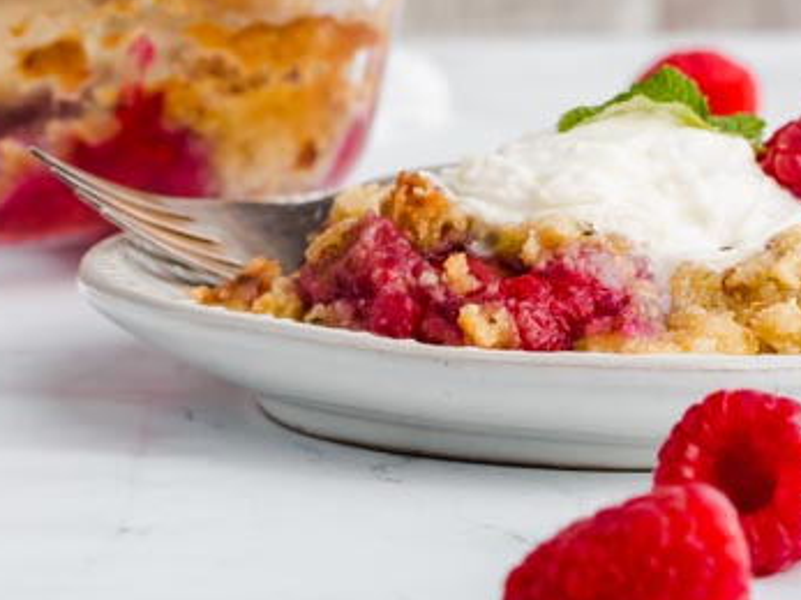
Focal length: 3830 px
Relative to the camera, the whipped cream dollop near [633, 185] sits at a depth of 49.0 cm.
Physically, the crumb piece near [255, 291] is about 1.4 cm in length.
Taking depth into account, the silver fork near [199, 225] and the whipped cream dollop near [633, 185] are 6.8 cm apart.
